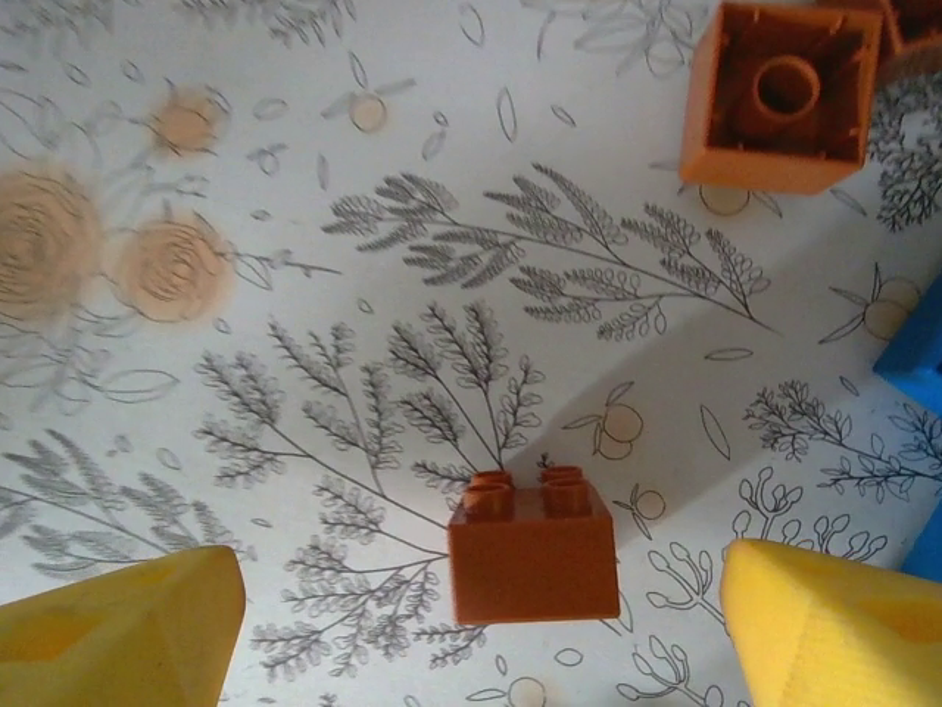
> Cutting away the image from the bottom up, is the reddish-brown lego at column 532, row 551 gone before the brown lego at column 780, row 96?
yes
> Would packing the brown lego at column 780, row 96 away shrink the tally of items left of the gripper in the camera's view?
no
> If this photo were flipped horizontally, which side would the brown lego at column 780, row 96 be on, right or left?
left
